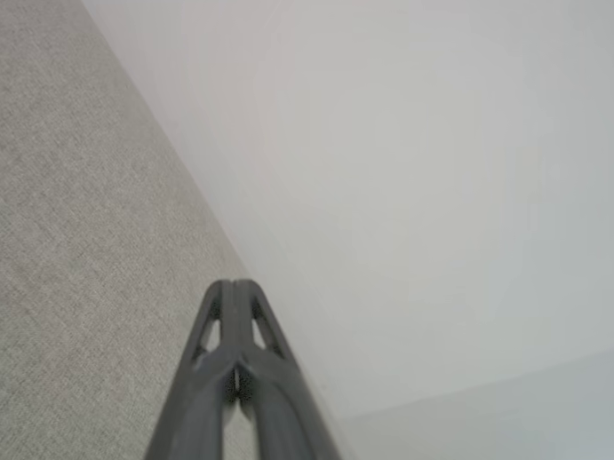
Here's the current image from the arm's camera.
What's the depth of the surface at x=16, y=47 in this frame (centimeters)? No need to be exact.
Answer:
About 24 centimeters from the camera.
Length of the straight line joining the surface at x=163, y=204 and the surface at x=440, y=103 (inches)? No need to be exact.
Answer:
About 15 inches apart.
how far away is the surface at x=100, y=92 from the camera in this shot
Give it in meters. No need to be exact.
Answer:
The surface at x=100, y=92 sits about 0.32 meters away.
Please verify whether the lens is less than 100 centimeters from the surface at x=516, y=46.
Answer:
Yes.
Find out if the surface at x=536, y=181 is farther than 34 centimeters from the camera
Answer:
Yes.
